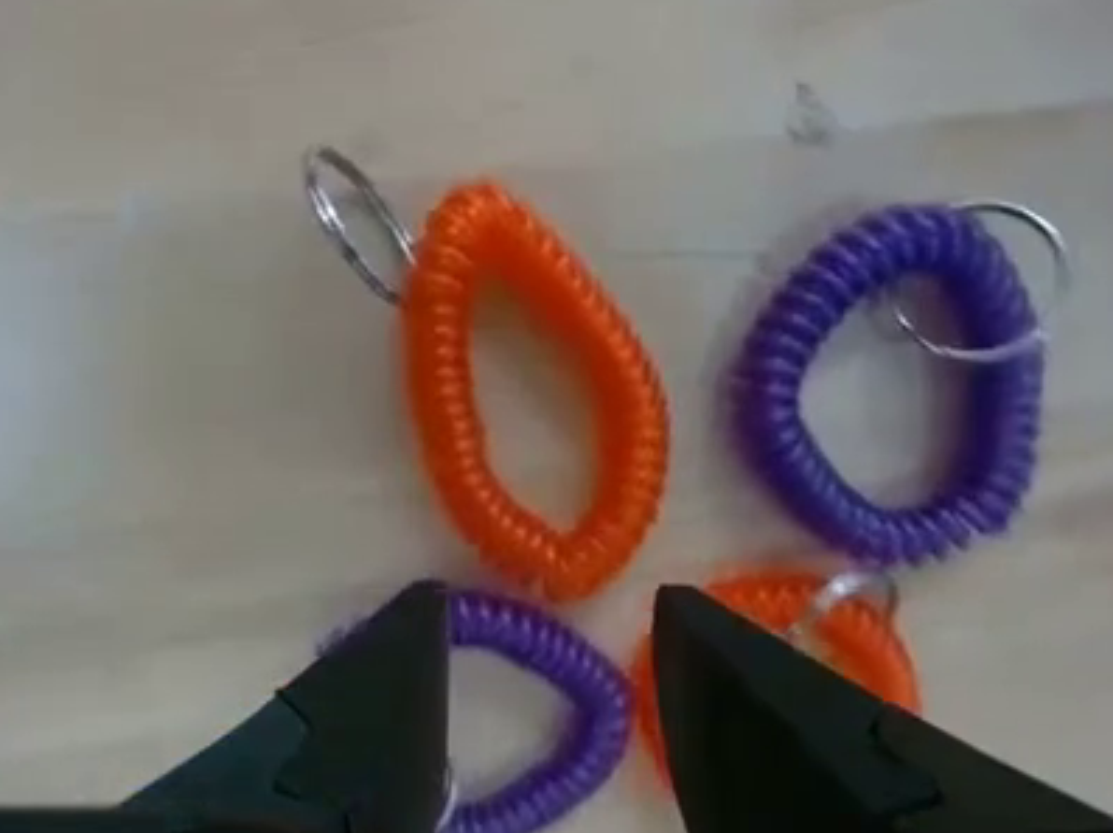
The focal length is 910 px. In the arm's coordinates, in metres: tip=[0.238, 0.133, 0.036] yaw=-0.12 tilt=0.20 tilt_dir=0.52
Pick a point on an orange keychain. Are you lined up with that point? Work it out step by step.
Orange keychain: at (534, 382)
Where the gripper would land: (517, 545)
Error right in the picture: about 0.003 m
Error up in the picture: about 0.025 m
Picture right, in the arm's axes = (cos(yaw), sin(yaw)) = (cos(-0.12), sin(-0.12)) = (0.993, -0.120)
Picture up, in the arm's axes = (-sin(yaw), cos(yaw)) = (0.120, 0.993)
Move = error right * picture right + error up * picture up = 0.003 * (0.993, -0.120) + 0.025 * (0.120, 0.993) = (0.006, 0.024) m
New position = tip + move = (0.238, 0.133) + (0.006, 0.024) = (0.244, 0.157) m
Length of the move = sqrt(0.006^2 + 0.024^2) = 0.025 m
Lined up (within 0.02 m)? 0.025 >= 0.02, so no
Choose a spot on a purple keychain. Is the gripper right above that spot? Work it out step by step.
Purple keychain: at (534, 716)
Where the gripper would land: (517, 545)
Error right in the picture: about 0.005 m
Error up in the picture: about -0.036 m
Picture right, in the arm's axes = (cos(yaw), sin(yaw)) = (cos(-0.12), sin(-0.12)) = (0.993, -0.120)
Picture up, in the arm's axes = (-sin(yaw), cos(yaw)) = (0.120, 0.993)
Move = error right * picture right + error up * picture up = 0.005 * (0.993, -0.120) + (-0.036) * (0.120, 0.993) = (0.001, -0.036) m
New position = tip + move = (0.238, 0.133) + (0.001, -0.036) = (0.239, 0.097) m
Length of the move = sqrt(0.001^2 + (-0.036)^2) = 0.036 m
Lined up (within 0.02 m)? 0.036 >= 0.02, so no
